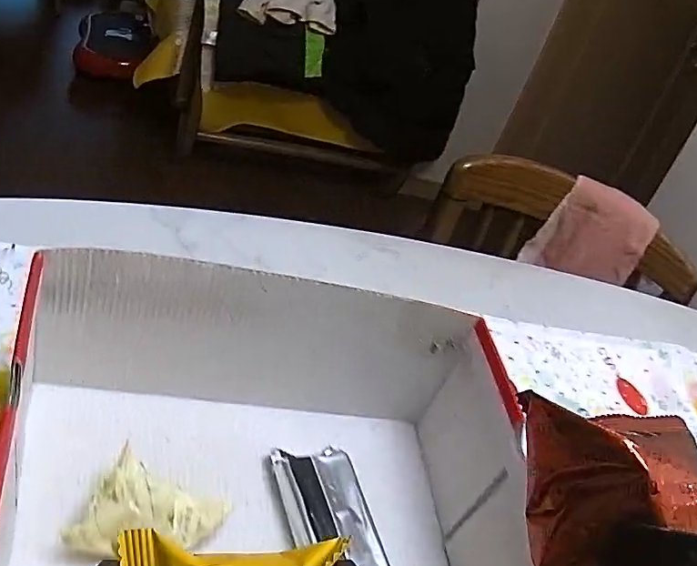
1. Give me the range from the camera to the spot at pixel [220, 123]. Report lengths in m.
roughly 2.054 m
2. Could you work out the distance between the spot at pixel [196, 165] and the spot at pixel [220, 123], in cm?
roughly 16.6 cm
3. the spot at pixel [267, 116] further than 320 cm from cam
no
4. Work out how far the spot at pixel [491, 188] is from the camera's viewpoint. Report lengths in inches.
roughly 37.4 in
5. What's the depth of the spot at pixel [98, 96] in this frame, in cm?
roughly 233.4 cm
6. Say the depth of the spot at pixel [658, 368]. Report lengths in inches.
roughly 27.6 in
